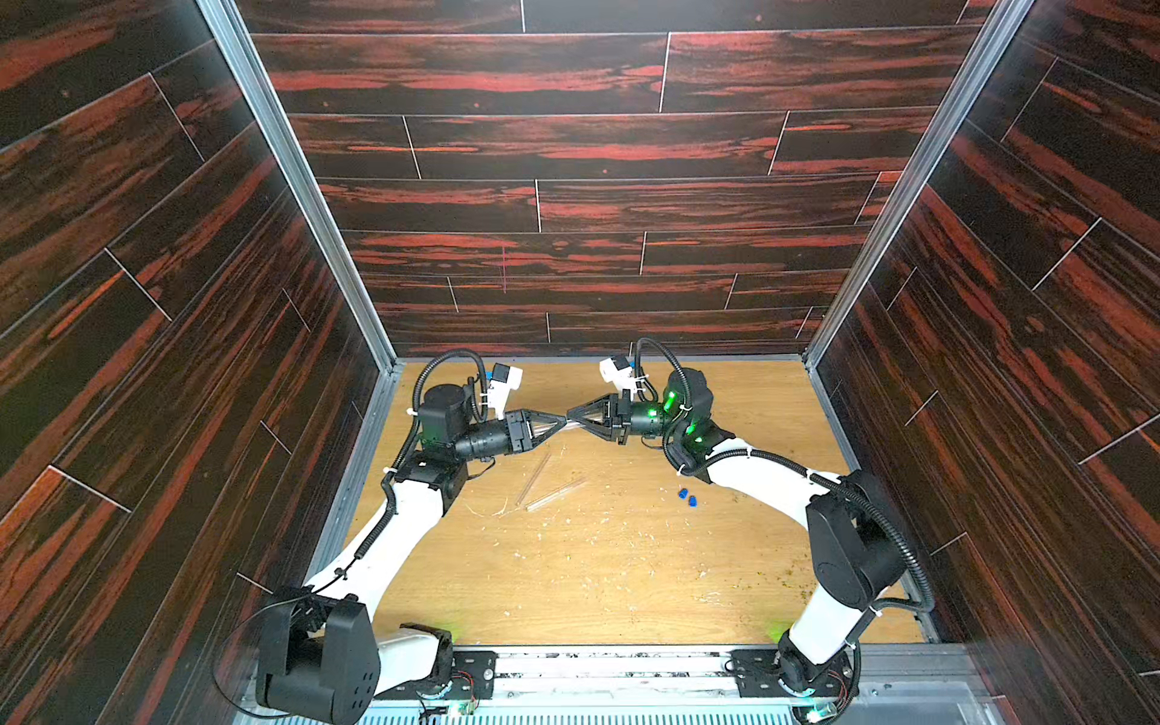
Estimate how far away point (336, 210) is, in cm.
92.2
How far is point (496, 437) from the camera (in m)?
0.673
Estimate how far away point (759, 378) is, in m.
1.177
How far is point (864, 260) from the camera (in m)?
0.991
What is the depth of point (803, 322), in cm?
116.5
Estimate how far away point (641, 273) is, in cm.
102.6
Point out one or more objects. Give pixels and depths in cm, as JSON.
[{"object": "clear test tube", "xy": [544, 462], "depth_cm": 101.0}, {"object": "clear test tube", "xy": [579, 484], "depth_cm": 97.8}]
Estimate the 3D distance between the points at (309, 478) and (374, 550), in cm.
54.7
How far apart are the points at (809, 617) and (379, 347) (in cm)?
112.7
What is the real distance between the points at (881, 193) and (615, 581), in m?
0.942
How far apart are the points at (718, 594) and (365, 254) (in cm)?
103.6
